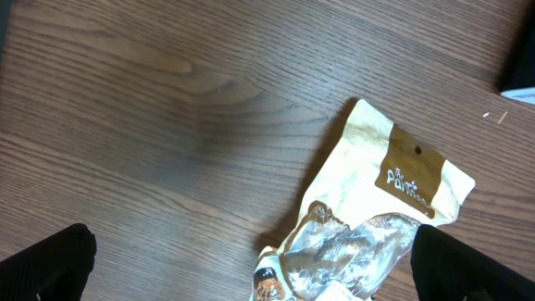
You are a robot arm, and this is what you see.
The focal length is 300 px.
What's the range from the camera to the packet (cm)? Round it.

Approx. 27 cm

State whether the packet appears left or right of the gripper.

Right

